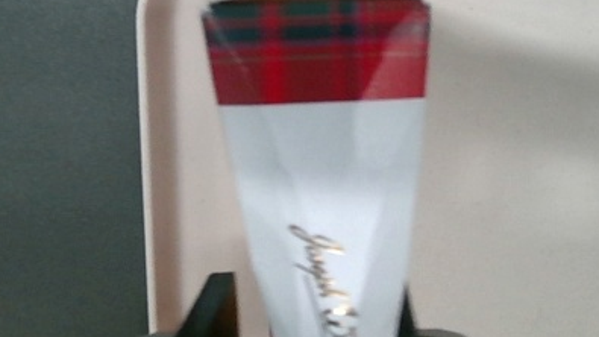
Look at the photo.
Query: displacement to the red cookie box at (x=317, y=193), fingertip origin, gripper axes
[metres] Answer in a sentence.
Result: Shift 0.007 m to the right, 0.047 m up and 0.053 m back.
